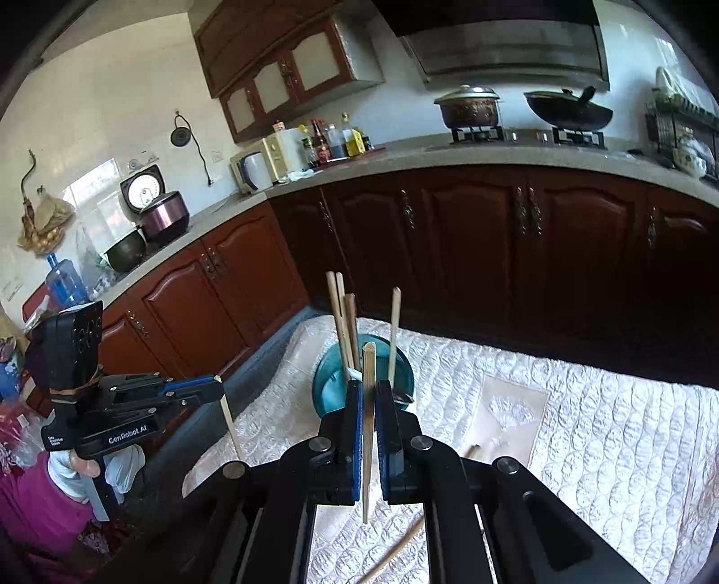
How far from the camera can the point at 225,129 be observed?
1.41 meters

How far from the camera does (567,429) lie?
269 mm

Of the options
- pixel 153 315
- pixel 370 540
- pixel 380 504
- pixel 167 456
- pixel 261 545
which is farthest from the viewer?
pixel 167 456

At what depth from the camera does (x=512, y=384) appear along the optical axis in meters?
0.33

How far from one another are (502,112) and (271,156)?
1.23 metres

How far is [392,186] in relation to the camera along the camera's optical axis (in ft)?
2.94

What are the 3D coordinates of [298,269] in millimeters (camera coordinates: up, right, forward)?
(282, -364, 1538)

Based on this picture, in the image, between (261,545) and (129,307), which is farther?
(129,307)

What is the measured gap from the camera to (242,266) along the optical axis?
4.154ft

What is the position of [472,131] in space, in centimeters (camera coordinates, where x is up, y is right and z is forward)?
(68.7, 40.4, 78.7)

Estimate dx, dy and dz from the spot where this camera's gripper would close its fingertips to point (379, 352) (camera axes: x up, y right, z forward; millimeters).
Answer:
(-6, 22, 218)

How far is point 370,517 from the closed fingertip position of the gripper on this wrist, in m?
0.26

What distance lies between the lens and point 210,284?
115.1 cm

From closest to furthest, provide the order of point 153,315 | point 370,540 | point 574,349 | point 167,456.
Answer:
point 370,540 → point 574,349 → point 153,315 → point 167,456

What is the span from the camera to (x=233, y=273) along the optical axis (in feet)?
4.06

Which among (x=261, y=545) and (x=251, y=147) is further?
(x=251, y=147)

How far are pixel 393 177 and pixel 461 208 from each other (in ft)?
0.85

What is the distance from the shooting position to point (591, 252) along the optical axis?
61.4 cm

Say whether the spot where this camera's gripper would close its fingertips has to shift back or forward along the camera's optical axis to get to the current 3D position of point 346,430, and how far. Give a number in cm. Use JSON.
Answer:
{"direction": "back", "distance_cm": 4.2}

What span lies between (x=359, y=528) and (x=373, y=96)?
1710 mm

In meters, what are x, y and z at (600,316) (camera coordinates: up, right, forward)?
(0.011, 0.833, 0.702)

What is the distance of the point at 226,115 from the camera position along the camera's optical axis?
4.448 feet

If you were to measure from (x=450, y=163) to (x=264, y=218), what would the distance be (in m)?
0.97

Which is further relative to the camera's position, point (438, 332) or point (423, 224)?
point (438, 332)

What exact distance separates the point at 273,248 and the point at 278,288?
0.723 feet

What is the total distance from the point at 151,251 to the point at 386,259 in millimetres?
1124

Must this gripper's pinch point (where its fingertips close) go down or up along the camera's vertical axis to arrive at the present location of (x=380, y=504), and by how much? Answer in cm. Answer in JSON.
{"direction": "down", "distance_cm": 19.8}
